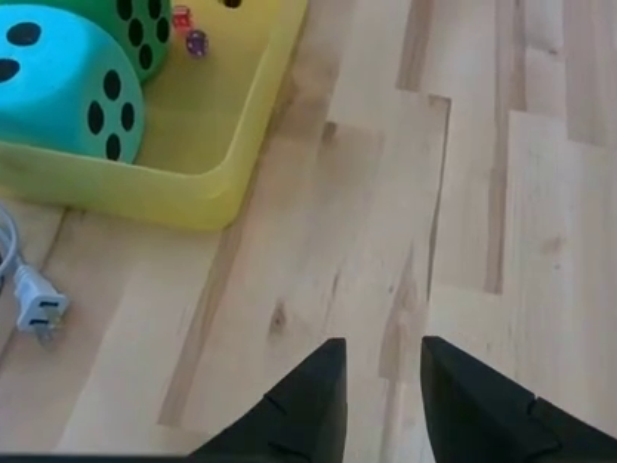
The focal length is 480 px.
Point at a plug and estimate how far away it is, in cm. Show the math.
Pixel: (45, 303)
Edges: (19, 330), (48, 280)
Span in the image = √((48 - 19)² + (330 - 280)²) = 58 px
Actual span ≈ 2.9 cm
Distance = focal length × actual span / span in the image = 480 × 2.9 / 58 = 24.0 cm
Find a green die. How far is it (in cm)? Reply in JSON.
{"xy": [123, 21], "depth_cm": 29.5}
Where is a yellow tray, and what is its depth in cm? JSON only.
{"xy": [179, 190], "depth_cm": 24.6}
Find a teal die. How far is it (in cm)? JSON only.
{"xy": [31, 83], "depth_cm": 23.2}
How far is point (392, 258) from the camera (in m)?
0.290
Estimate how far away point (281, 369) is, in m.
0.257
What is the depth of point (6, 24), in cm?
24.8
